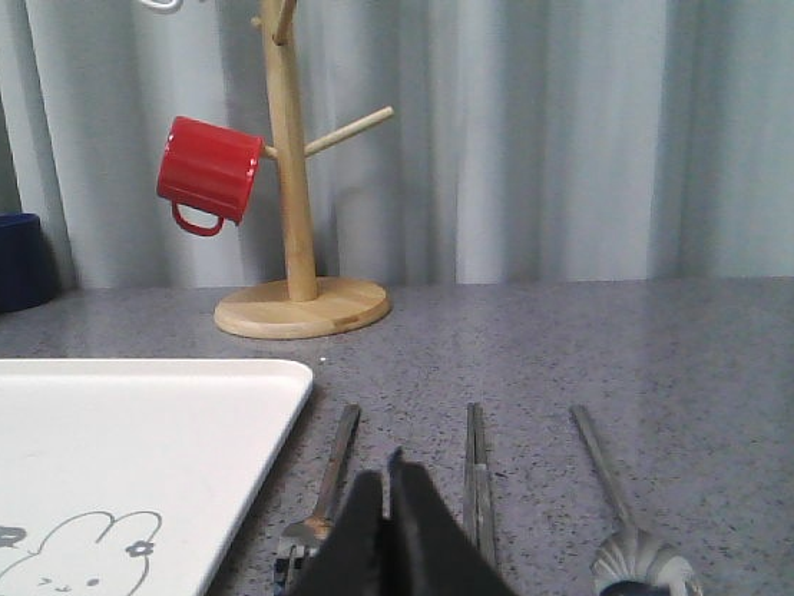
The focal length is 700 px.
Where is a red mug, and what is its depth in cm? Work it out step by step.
Position in the image: (208, 165)
Opposite edges: (161, 167), (249, 191)
Span in pixels = √((249 - 161)² + (191 - 167)²) = 91 px
Actual span ≈ 6.6 cm
Distance from the camera = focal length × actual span / span in pixels = 700 × 6.6 / 91 = 50.8 cm
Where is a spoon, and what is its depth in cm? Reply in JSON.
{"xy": [648, 586], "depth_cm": 25.0}
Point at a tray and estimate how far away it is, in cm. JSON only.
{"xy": [91, 486], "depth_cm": 34.6}
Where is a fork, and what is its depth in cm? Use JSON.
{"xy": [304, 536], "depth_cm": 26.6}
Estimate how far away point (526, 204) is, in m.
0.652
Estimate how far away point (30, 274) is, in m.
0.658
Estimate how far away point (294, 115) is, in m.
0.556
